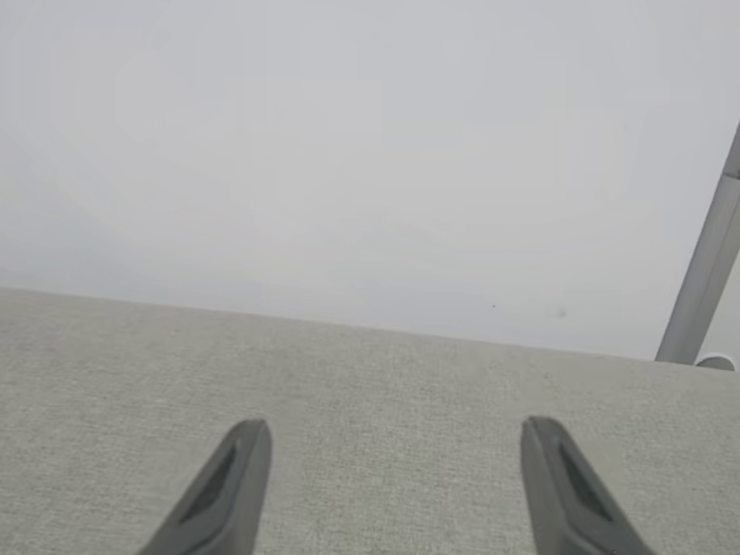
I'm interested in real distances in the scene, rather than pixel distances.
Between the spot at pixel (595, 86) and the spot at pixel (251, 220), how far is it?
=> 32.1 cm.
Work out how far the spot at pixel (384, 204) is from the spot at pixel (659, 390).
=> 28.7 cm.
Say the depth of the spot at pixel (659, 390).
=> 38.6 cm.
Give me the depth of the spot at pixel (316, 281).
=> 60.7 cm.
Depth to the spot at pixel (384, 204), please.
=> 56.9 cm.
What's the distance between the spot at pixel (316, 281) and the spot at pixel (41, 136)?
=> 27.8 cm.
